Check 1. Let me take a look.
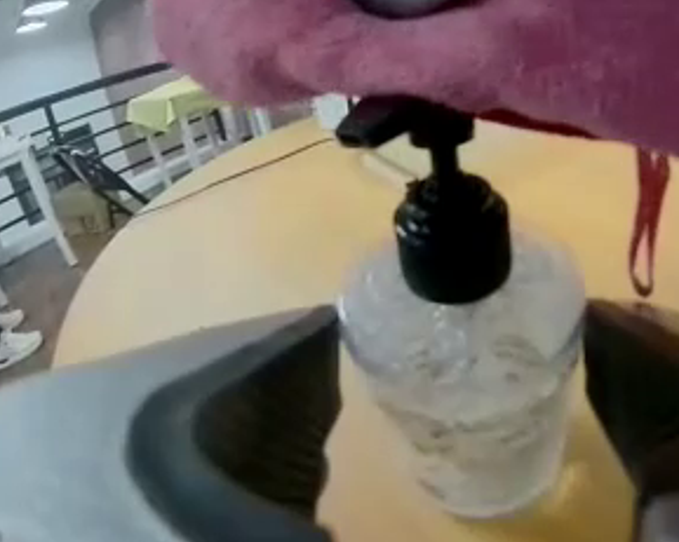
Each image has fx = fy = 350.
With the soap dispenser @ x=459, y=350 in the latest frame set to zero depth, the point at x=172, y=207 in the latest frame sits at 399 mm.
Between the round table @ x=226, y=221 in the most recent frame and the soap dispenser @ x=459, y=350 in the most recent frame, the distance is 365 mm.
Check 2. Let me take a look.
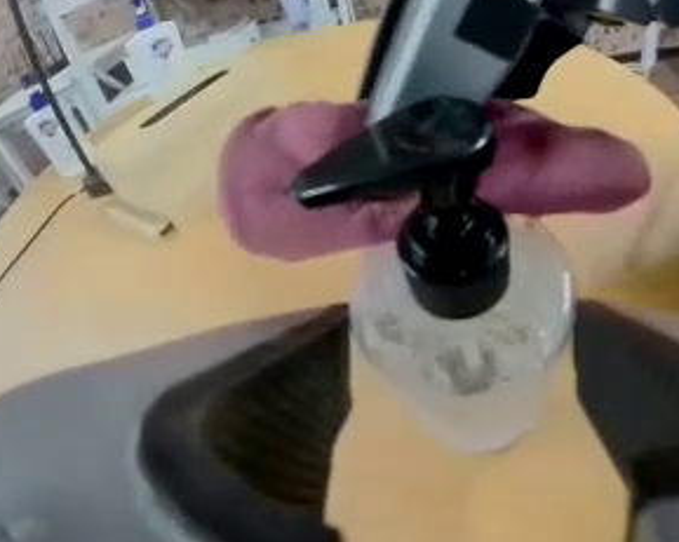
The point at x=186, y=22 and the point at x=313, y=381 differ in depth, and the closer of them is the point at x=313, y=381.
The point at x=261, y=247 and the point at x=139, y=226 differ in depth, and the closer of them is the point at x=261, y=247.
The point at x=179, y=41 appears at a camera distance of 490 mm.
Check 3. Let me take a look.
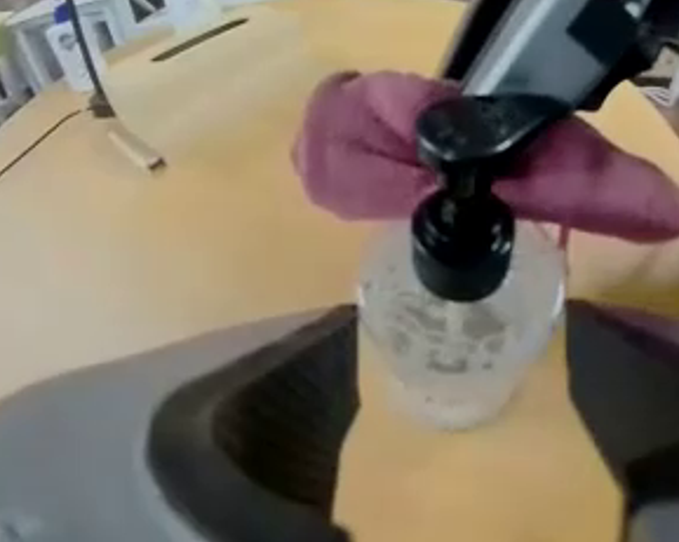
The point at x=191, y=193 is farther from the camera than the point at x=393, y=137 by 188 mm.
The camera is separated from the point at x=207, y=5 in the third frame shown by 471 mm.
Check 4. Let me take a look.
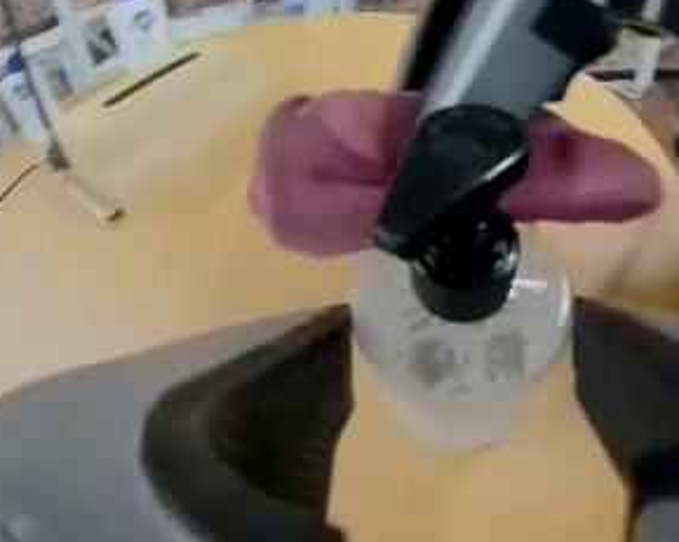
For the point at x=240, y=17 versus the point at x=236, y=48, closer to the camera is the point at x=236, y=48.
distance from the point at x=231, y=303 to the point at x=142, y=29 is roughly 478 mm
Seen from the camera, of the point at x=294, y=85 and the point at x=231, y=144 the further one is the point at x=294, y=85.
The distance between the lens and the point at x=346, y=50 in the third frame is 424 mm.
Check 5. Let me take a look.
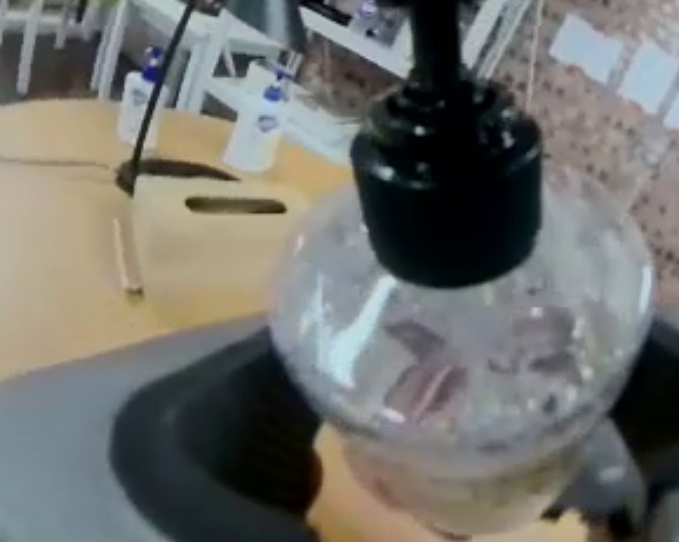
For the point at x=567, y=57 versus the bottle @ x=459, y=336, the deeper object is the point at x=567, y=57.
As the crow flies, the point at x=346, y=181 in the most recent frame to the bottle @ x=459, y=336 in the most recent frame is 748 mm.
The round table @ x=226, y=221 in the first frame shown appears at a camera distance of 411 mm.
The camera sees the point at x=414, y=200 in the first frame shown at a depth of 76 mm.
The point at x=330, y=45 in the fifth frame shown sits 1555 mm from the camera.
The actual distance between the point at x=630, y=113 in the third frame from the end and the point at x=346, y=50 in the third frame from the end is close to 375 mm.
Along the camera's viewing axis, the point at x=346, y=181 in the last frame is 792 mm out.
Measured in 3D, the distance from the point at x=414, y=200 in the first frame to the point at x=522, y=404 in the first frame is 58 mm.
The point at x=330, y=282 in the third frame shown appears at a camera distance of 232 mm.
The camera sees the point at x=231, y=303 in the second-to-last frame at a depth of 249 mm.
